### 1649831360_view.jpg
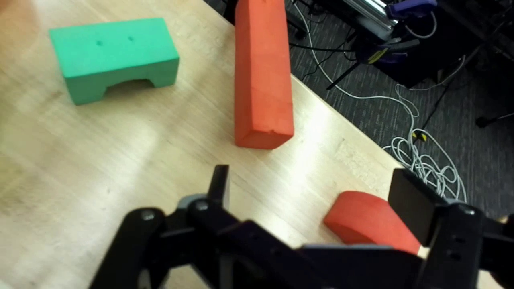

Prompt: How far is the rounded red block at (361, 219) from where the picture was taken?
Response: Approximately 23 cm.

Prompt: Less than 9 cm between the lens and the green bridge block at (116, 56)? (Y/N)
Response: N

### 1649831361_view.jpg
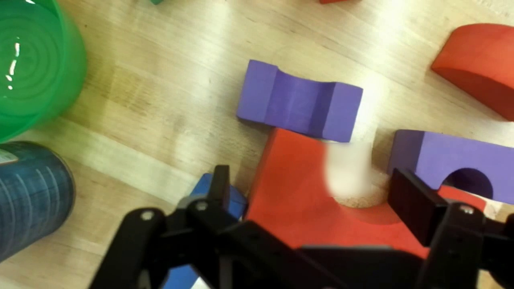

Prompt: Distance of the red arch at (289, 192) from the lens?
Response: 19 cm.

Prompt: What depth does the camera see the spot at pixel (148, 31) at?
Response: It's about 22 cm away.

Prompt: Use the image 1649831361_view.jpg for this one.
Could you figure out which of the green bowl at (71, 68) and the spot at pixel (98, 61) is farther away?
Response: The spot at pixel (98, 61), I'd say.

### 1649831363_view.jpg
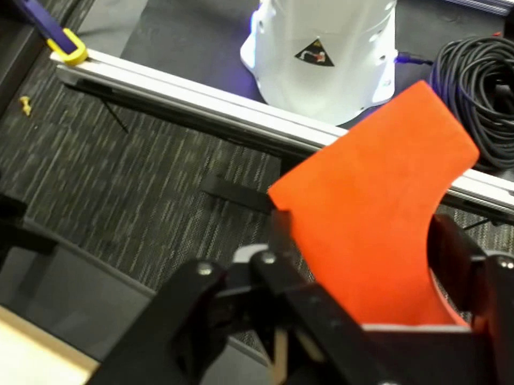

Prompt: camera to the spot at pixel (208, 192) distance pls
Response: It's about 135 cm away.

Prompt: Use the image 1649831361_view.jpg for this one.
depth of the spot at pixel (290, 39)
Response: Close to 22 cm.

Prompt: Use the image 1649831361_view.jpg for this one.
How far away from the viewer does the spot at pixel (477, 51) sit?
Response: I'd say 20 cm.

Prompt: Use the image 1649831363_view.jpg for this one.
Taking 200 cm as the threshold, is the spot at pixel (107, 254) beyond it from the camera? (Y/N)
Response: N

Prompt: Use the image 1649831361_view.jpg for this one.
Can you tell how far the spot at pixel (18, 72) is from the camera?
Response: Maybe 21 cm.

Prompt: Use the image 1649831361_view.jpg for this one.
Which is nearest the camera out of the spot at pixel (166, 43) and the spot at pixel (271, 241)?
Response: Closer: the spot at pixel (271, 241)

